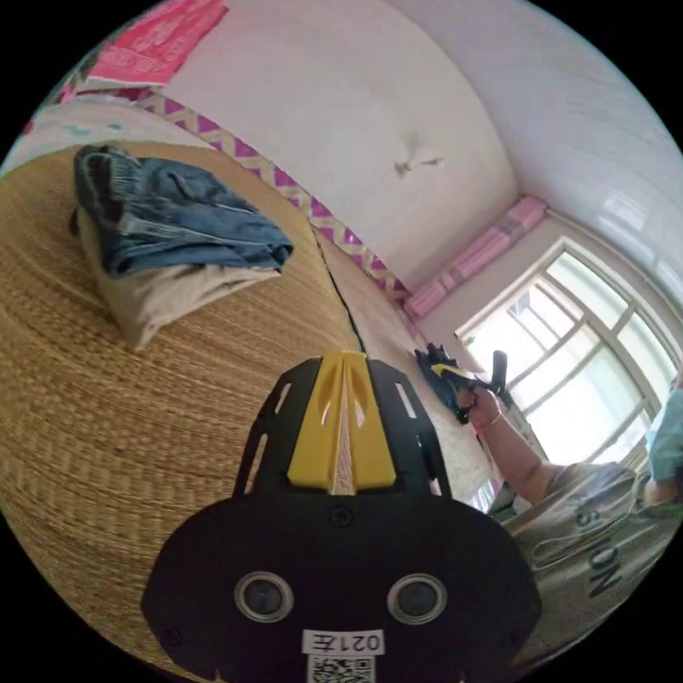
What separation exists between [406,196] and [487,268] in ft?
6.449

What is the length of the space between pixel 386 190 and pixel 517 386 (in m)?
3.623

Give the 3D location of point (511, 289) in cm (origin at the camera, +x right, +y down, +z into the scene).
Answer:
(297.8, -94.0, 305.4)

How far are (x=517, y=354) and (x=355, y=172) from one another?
3.704 metres

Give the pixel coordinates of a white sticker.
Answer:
(343, 642)

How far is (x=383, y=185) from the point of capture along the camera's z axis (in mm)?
2772

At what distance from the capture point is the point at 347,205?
293.4 centimetres

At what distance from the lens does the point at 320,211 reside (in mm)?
2906

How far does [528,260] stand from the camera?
9.311 feet

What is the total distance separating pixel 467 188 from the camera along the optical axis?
2.801 meters

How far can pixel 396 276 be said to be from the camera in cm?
397.4

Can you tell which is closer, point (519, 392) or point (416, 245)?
point (519, 392)

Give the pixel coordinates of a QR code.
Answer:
(341, 674)

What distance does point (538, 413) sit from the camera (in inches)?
89.44

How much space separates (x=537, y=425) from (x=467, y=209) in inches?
147.64

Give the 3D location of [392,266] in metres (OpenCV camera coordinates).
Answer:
(0.928, -1.394, 3.806)

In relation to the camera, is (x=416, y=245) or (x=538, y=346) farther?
(x=416, y=245)

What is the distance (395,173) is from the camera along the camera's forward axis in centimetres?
263.9
